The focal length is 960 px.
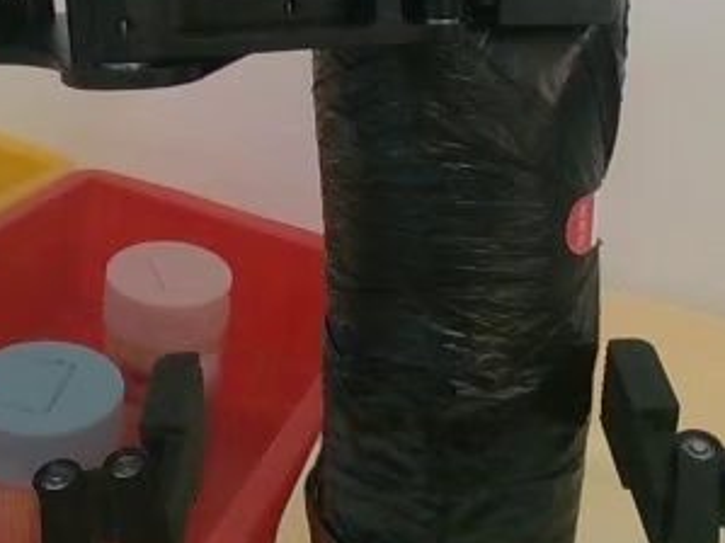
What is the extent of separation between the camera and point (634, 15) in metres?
0.433

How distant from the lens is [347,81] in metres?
0.136

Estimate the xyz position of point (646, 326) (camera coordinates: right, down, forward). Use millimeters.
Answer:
(130, 24, 443)

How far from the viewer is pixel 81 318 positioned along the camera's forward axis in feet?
1.571

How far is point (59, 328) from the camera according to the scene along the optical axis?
0.470 metres

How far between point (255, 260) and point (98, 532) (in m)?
0.316

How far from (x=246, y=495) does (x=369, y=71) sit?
0.642 ft

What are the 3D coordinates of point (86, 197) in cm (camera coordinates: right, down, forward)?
(-13.7, -3.7, 47.2)

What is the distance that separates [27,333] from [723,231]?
33.9cm

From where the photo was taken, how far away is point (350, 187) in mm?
144

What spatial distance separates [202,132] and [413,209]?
1.333ft

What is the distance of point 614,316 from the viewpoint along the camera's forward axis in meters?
0.444

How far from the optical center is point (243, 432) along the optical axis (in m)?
0.426

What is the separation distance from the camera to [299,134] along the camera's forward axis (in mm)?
513

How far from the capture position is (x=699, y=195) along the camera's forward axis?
1.521 ft

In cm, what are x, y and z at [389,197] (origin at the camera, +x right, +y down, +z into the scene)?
(0.4, -1.1, 14.1)
